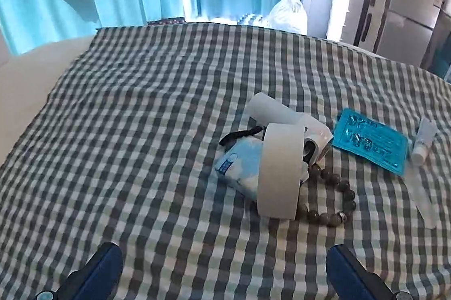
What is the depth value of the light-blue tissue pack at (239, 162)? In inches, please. Estimated at 8.8 in.
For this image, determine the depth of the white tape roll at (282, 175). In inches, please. Estimated at 6.9 in.
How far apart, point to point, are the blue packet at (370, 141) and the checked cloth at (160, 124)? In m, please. About 0.246 m, straight-line.
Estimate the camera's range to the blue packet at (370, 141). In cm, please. I'd say 25.0 cm.
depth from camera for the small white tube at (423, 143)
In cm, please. I'd estimate 23.8 cm.
